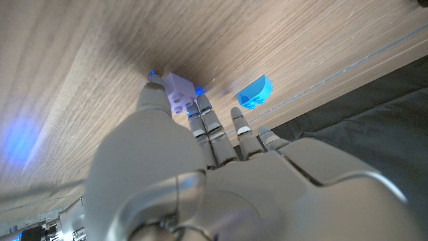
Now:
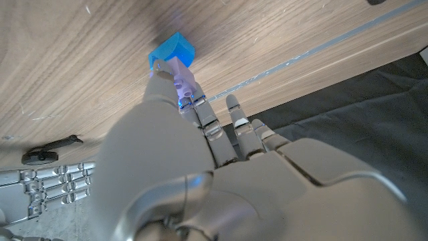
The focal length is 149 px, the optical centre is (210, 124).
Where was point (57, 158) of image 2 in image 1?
hidden
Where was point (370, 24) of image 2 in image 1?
out of view
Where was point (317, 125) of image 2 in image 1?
[376, 119]
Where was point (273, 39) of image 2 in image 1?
[339, 57]
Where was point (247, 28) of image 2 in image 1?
[318, 57]
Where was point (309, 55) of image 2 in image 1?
[370, 58]
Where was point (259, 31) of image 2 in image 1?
[327, 55]
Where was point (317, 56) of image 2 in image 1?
[378, 56]
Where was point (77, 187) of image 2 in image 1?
hidden
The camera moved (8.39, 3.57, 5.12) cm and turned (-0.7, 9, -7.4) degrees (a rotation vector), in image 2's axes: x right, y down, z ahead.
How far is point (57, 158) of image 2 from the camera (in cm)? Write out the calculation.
In image 1: hidden, so can't triangulate
Estimated depth ≈ 41.9 cm
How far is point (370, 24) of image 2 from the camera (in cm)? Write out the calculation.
In image 1: out of view, so can't triangulate
Estimated depth ≈ 23.4 cm
